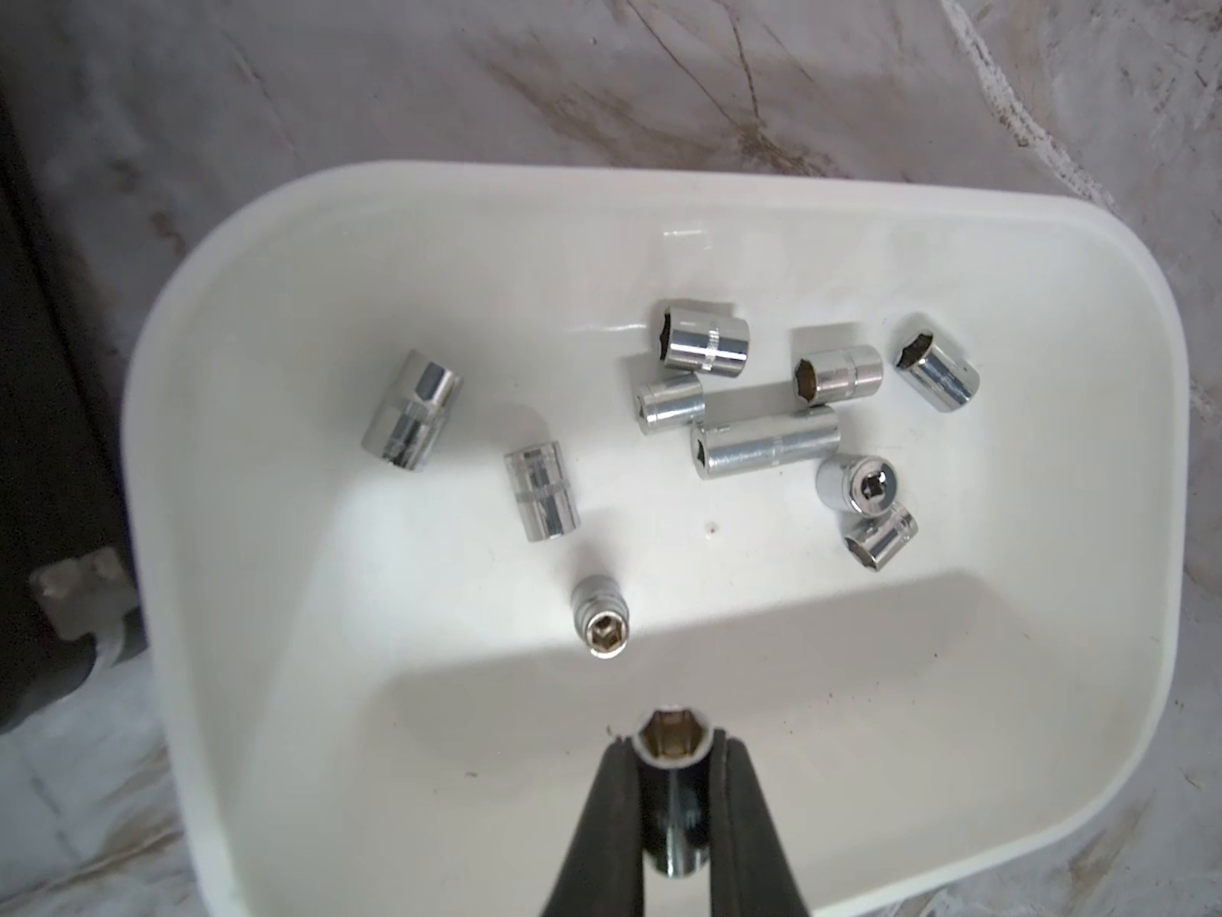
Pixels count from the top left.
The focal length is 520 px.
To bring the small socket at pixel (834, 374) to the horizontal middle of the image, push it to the left.
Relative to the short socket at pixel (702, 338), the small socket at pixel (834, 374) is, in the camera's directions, 1.7in right, 0.3in down and 0.6in forward.
